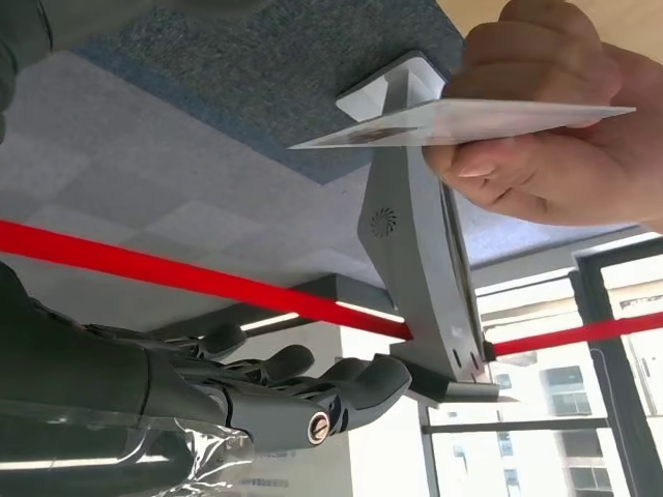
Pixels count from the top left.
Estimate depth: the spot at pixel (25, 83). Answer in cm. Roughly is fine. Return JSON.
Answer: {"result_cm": 148}
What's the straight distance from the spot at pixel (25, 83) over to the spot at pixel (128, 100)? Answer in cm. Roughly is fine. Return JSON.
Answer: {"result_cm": 35}
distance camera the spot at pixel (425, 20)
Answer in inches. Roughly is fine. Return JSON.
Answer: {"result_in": 53}
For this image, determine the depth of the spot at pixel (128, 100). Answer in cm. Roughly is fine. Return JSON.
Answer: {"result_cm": 160}
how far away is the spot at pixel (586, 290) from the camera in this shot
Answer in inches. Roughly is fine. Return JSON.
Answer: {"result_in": 130}
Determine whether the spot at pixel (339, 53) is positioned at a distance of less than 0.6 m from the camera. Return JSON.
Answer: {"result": false}
